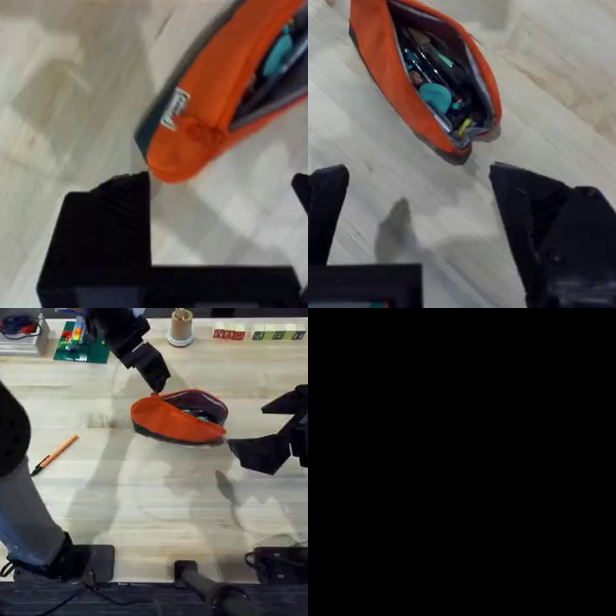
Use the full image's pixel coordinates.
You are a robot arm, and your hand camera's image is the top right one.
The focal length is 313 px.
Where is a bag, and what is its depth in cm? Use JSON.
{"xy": [426, 73], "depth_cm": 35.8}
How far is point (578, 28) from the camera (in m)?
0.389
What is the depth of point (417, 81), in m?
0.356
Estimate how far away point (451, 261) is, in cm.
34.7
